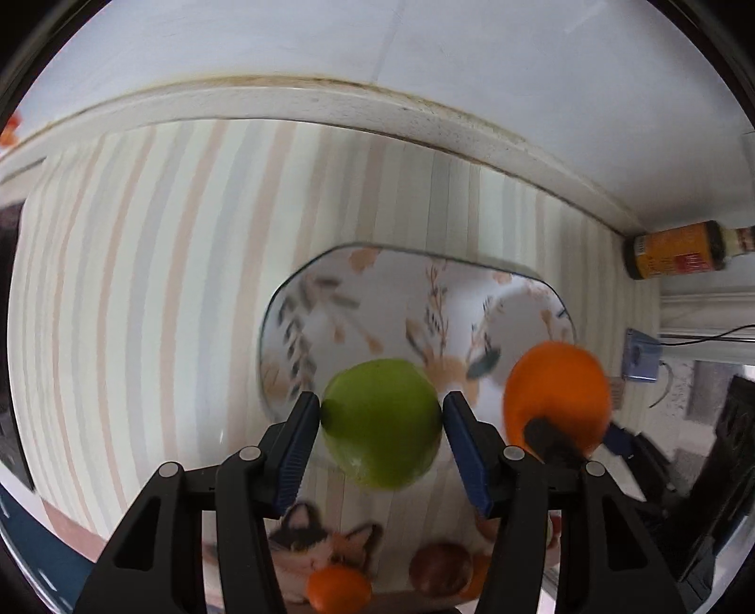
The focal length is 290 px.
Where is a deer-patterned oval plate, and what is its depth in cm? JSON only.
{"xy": [358, 302], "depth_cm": 20.6}
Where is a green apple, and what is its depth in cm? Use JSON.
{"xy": [382, 427], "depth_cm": 10.1}
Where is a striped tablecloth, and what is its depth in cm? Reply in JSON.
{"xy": [141, 284], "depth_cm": 17.3}
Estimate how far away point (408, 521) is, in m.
0.226
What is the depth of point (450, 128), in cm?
20.1
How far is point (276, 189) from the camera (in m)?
0.199
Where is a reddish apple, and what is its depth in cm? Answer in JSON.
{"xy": [438, 567], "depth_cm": 19.2}
